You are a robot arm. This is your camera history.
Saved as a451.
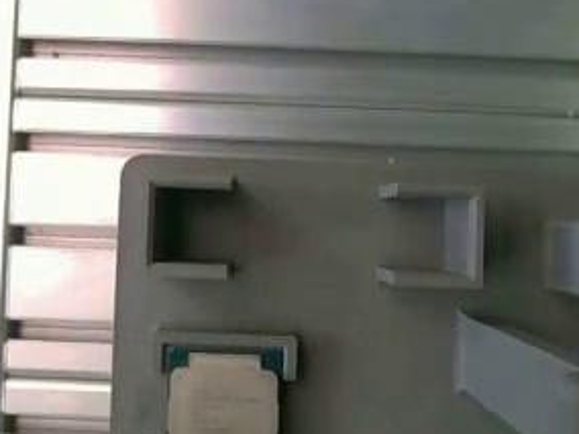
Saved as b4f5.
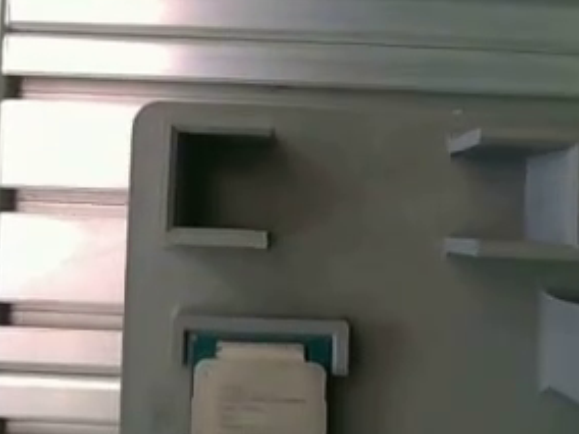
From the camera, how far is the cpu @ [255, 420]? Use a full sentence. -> Seen from the camera, the cpu @ [255, 420] lies at a depth of 260 millimeters.
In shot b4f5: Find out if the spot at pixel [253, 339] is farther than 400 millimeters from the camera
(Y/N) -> N.
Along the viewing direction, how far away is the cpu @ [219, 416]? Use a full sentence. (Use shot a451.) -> The cpu @ [219, 416] appears at a camera distance of 320 millimeters.
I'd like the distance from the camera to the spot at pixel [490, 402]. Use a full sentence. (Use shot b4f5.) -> The camera sees the spot at pixel [490, 402] at a depth of 280 millimeters.
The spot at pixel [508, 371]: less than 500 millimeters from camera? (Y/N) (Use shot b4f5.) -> Y.
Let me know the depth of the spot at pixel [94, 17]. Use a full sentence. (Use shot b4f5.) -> By my estimate, the spot at pixel [94, 17] is 281 millimeters from the camera.
